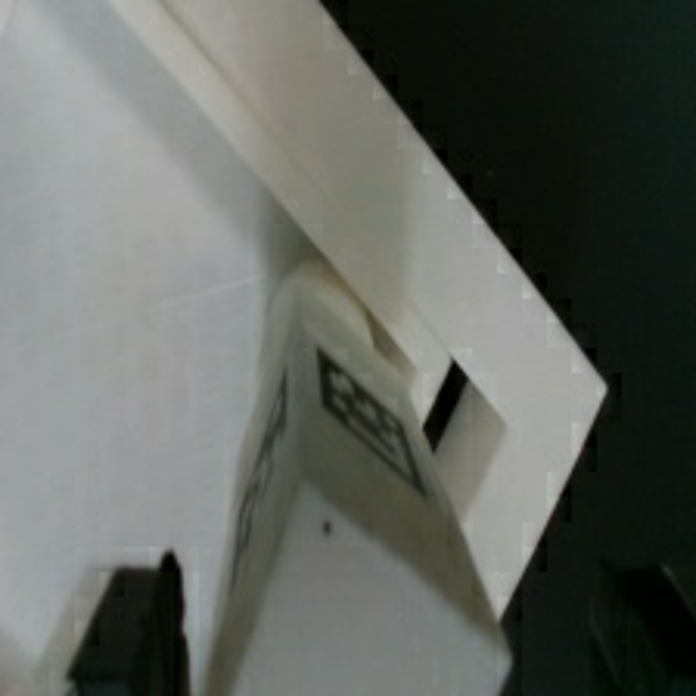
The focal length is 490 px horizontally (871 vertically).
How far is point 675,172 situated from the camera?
6.17 inches

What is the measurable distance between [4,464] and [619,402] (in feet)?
0.667

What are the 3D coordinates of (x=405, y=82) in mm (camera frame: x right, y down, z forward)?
(16, -44, 147)

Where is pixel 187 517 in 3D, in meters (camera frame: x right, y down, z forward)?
(-0.055, 0.033, 0.164)

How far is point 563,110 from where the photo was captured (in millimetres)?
151

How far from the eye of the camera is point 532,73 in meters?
0.149

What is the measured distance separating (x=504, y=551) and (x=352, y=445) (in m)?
0.085

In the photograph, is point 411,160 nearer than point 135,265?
Yes

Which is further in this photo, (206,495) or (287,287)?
(206,495)

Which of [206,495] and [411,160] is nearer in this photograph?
[411,160]

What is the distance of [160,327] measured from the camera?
0.503 feet

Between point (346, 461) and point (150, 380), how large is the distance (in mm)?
107

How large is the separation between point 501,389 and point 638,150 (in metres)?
0.067

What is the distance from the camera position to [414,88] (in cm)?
14.7

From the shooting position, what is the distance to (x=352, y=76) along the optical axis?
0.390 feet

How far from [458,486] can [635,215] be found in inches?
3.00

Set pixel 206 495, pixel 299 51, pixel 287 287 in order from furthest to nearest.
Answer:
pixel 206 495 > pixel 287 287 > pixel 299 51

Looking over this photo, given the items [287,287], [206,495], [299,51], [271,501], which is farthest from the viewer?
[206,495]

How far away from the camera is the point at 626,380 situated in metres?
0.167

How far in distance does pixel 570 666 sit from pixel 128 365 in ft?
0.550

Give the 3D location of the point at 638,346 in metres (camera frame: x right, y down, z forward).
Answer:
(0.096, 0.001, 0.166)

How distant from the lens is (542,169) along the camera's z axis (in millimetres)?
154

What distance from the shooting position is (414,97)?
0.484ft
